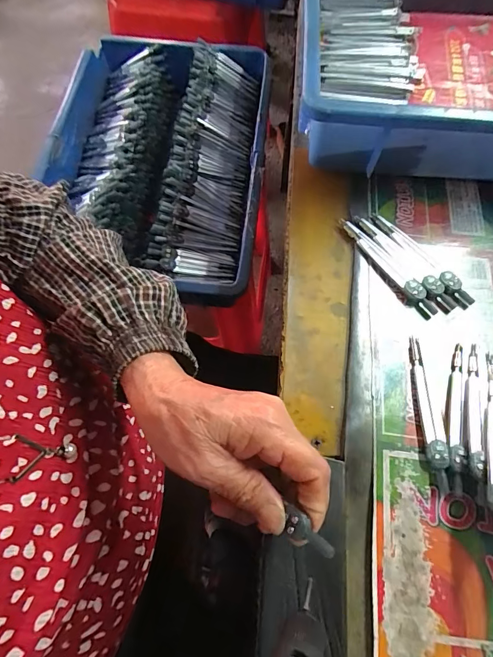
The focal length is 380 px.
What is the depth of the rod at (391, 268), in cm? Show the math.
Edges: (343, 218), (432, 316)
Real span ≈ 11.4 cm
Span in pixels = sqrt((432 - 343)^2 + (316 - 218)^2) = 132 px
Depth = focal length * real span / span in pixels = 380 * 11.4 / 132 = 32.8 cm
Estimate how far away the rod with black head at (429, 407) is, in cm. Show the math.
Edges: (415, 337), (444, 494)
Real span ≈ 11.7 cm
Span in pixels = sqrt((444 - 415)^2 + (494 - 337)^2) = 160 px
Depth = focal length * real span / span in pixels = 380 * 11.7 / 160 = 27.8 cm
